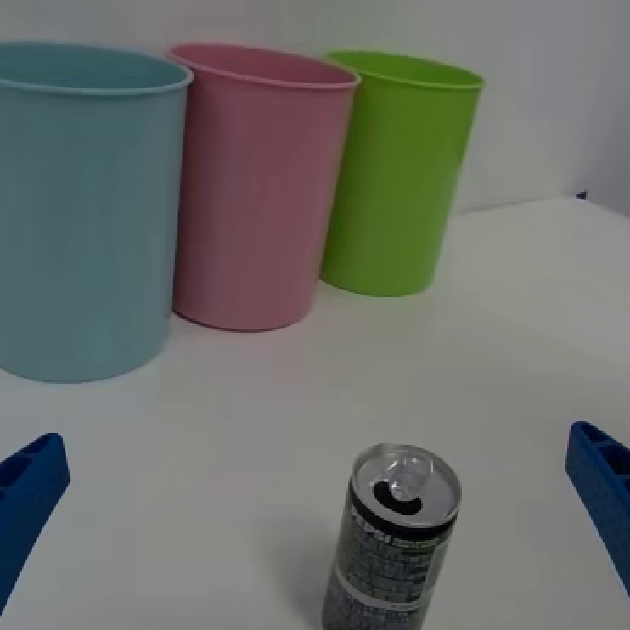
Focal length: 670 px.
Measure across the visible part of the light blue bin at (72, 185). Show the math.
True span ≈ 26.3 cm
Opposite edges: (42, 380), (72, 47)
Span in the image = √((72 - 42)² + (380 - 47)²) = 334 px
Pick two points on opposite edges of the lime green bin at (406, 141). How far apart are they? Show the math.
True span ≈ 26.2 cm
Opposite edges: (375, 293), (407, 56)
Span in the image = √((407 - 375)² + (293 - 56)²) = 239 px
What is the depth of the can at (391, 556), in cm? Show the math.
True span ≈ 4.9 cm
Opposite edges: (338, 545), (441, 567)
Span in the image = √((441 - 338)² + (567 - 545)²) = 105 px
Depth = focal length · true span / span in the image = 670 · 4.9 / 105 = 31.3 cm
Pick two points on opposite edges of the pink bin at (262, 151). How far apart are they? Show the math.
True span ≈ 26.4 cm
Opposite edges: (264, 50), (264, 328)
Span in the image = 328 - 50 = 278 px
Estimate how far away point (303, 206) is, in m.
0.563
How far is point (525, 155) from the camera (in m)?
0.966
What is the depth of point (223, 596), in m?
0.356
